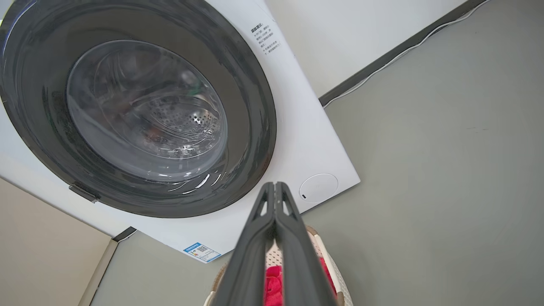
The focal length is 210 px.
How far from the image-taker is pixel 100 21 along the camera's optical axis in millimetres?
276

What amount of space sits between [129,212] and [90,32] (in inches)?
14.59

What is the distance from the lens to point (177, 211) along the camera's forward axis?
0.506 m

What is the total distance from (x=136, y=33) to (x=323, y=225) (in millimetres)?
528

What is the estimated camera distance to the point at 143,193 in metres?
0.481

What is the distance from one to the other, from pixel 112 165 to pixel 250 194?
316 millimetres

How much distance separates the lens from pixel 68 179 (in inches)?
16.51

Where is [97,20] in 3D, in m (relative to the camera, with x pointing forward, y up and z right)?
(0.273, 0.209, -0.243)

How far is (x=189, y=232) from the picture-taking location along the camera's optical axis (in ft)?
1.920

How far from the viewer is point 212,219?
56.4 centimetres

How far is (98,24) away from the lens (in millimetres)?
278

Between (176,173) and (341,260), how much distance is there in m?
0.420

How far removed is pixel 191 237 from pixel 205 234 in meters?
0.042

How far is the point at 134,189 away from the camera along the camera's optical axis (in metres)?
0.475

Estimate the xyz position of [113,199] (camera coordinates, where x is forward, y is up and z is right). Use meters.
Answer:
(0.464, -0.064, -0.361)

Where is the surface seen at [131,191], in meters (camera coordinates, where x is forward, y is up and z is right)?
(0.475, -0.049, -0.325)

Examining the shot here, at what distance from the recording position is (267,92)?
0.385m
